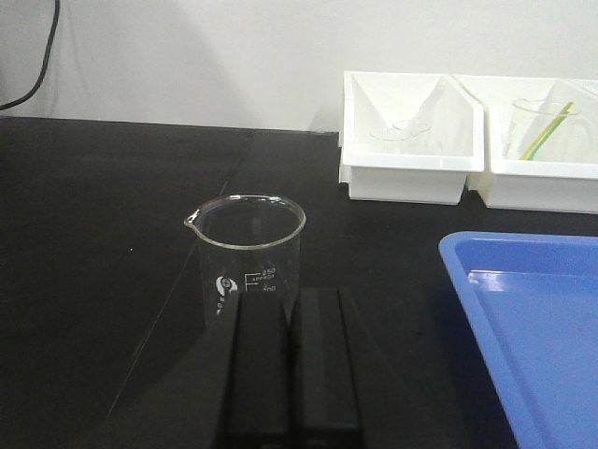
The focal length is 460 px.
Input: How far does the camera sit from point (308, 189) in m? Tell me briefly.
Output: The range from the camera to point (308, 189) is 0.593 m.
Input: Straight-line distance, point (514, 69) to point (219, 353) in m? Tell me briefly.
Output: The 3D distance between point (514, 69) and point (219, 353) comes to 0.781 m.
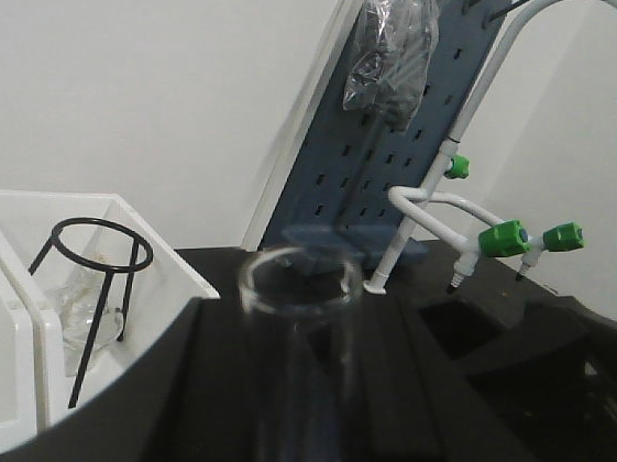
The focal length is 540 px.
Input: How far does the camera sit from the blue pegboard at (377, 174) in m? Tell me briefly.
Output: The range from the camera to the blue pegboard at (377, 174) is 0.990 m.
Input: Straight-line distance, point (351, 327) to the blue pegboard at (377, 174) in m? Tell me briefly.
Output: The 3D distance between point (351, 327) and the blue pegboard at (377, 174) comes to 0.911 m.
